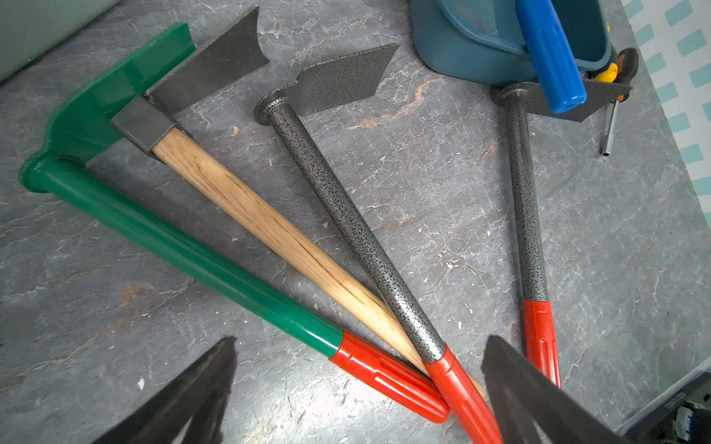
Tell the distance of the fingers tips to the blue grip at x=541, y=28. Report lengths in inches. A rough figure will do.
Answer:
roughly 12 inches
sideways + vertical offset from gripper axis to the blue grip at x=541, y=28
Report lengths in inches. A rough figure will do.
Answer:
7 inches to the right and 5 inches up
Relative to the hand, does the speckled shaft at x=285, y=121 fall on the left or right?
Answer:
left
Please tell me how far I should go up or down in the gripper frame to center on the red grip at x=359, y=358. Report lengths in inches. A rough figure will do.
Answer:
4 inches down
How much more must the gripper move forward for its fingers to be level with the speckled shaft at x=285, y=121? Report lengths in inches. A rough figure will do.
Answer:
roughly 6 inches
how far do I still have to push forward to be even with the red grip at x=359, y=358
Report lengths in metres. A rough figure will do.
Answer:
roughly 0.06 metres
